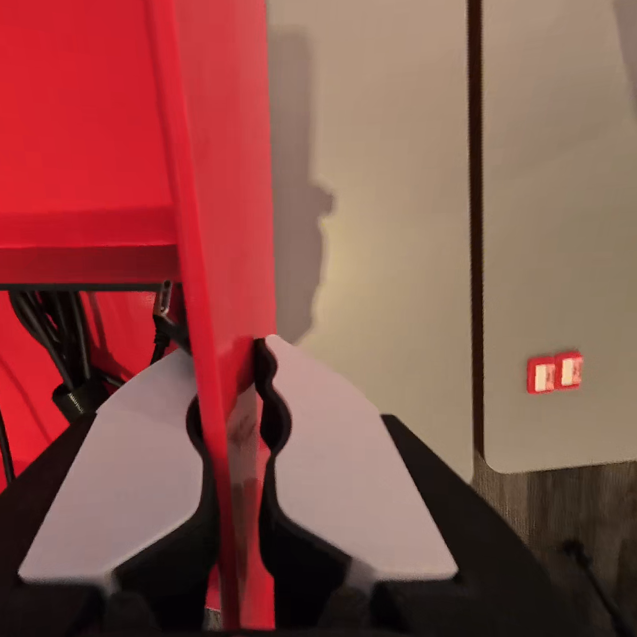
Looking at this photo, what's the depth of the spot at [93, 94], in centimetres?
Maybe 15.9 cm.
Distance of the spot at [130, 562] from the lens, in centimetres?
It's about 5.7 cm away.
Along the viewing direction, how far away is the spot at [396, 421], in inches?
Somewhere near 3.8 in.
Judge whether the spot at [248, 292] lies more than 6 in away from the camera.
No.
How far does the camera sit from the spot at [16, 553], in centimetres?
Around 5.5 cm.
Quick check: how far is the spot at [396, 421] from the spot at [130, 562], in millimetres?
Straight line: 61 mm.
